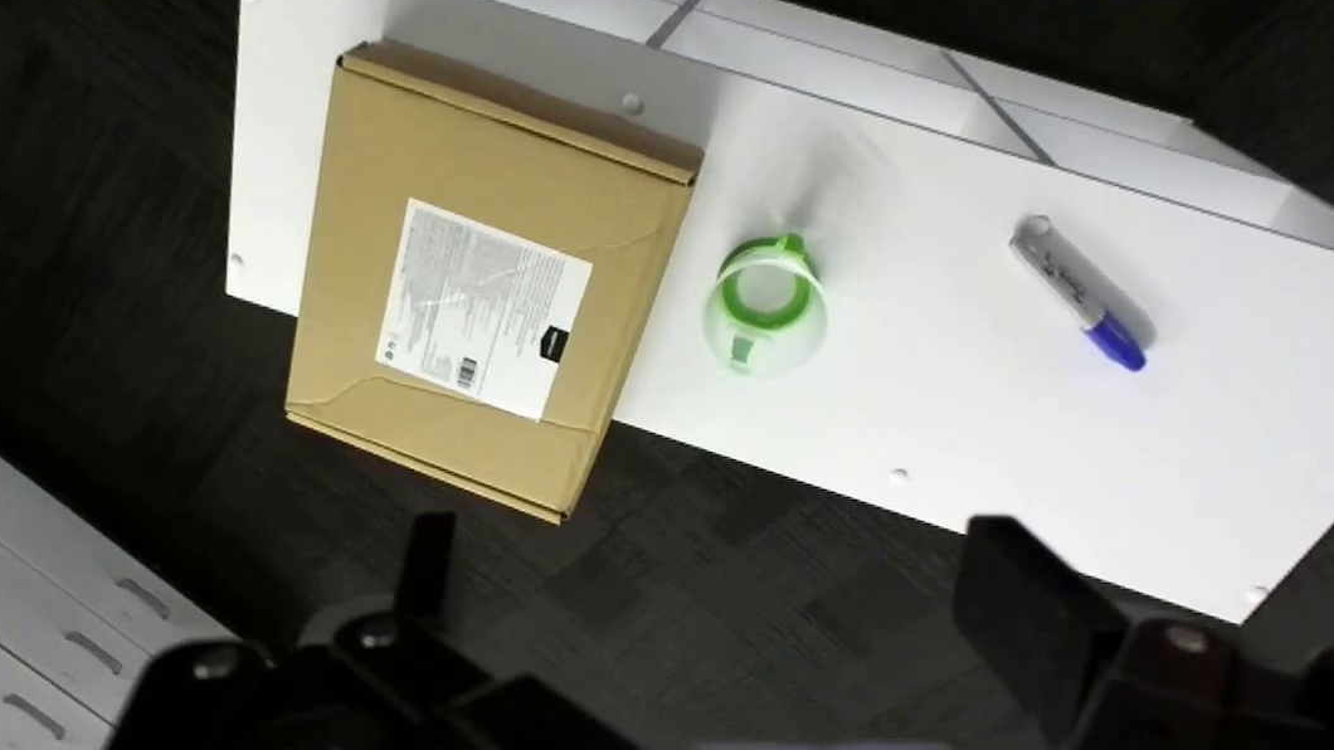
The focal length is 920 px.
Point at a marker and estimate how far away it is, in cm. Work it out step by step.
Location: (1084, 301)
Edge pixels: (1023, 220), (1144, 362)
Apparent span = √((1144 - 1023)² + (362 - 220)²) = 187 px
Physical span ≈ 13.3 cm
Depth = focal length · physical span / apparent span = 920 · 13.3 / 187 = 65.4 cm
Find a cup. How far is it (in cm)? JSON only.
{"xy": [765, 330], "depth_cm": 72.1}
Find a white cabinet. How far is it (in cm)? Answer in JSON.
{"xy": [925, 386], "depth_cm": 72.5}
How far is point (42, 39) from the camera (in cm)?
141.3
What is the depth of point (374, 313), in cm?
70.9
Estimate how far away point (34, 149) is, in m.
1.515
